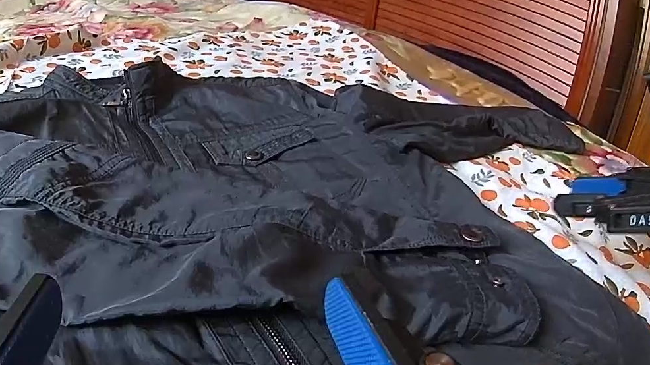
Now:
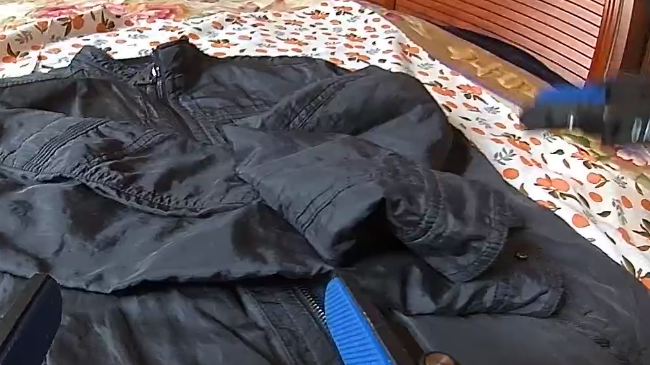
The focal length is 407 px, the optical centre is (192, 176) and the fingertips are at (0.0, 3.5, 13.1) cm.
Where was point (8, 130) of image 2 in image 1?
out of view
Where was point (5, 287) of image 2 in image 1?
out of view
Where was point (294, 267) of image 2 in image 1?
[253, 299]
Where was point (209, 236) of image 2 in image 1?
[169, 266]
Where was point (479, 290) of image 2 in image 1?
[452, 319]
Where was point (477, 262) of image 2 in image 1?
[453, 286]
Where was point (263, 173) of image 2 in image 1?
[229, 200]
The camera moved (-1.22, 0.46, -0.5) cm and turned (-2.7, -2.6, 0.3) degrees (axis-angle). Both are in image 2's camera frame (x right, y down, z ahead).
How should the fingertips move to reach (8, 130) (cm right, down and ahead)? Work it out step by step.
Match in image 1: out of view, so can't triangulate
Depth by eye ~ 30.9 cm
Right of the camera ~ -15.1 cm
Down from the camera ~ -3.7 cm
From the fingertips = (right, down, depth) - fingertips = (-15.1, -3.7, 30.9) - (0.0, 3.5, 13.1) = (-15.1, -7.2, 17.8) cm
Is that point where the fingertips would close? no
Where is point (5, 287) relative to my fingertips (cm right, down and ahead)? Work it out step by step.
Match in image 1: out of view, so can't triangulate
Depth by eye ~ 19.3 cm
Right of the camera ~ -9.9 cm
Down from the camera ~ 5.9 cm
From the fingertips = (right, down, depth) - fingertips = (-9.9, 5.9, 19.3) - (0.0, 3.5, 13.1) = (-9.9, 2.4, 6.2) cm
Is that point where the fingertips would close? no
